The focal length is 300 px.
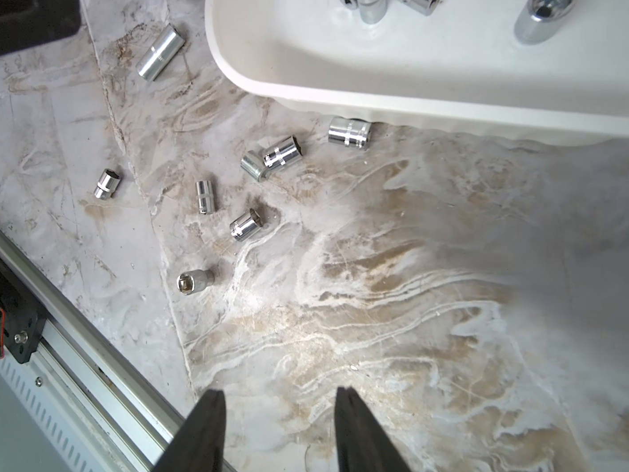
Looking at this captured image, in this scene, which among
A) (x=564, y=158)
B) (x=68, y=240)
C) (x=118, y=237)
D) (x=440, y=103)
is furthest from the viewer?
(x=68, y=240)

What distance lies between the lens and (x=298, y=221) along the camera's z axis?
222mm

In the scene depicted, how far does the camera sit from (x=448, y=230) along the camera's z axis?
0.637ft

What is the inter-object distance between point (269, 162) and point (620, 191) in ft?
0.637

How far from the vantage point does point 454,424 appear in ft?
0.641

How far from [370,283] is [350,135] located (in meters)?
0.091

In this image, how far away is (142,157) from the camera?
0.263 meters

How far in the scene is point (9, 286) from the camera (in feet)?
1.015

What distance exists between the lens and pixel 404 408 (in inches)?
8.00

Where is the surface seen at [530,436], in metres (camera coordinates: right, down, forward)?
(0.121, 0.105, 0.185)

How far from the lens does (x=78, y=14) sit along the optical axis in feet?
0.355

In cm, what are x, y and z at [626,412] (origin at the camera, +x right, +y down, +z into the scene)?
(15.9, 8.5, 17.4)

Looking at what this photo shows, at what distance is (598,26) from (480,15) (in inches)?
2.15

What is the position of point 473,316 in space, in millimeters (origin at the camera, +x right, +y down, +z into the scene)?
(93, 45, 192)

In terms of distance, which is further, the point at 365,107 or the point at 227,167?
the point at 227,167

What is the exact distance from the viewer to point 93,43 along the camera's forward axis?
27.9 centimetres

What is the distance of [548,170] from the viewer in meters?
0.180

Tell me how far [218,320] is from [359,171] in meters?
0.157

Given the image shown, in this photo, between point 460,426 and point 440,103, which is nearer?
point 440,103

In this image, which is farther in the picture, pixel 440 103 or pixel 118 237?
pixel 118 237

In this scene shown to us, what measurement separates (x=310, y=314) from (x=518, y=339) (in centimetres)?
12.4

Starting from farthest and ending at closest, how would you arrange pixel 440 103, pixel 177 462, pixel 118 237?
pixel 118 237 → pixel 440 103 → pixel 177 462

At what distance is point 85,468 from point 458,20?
0.484m
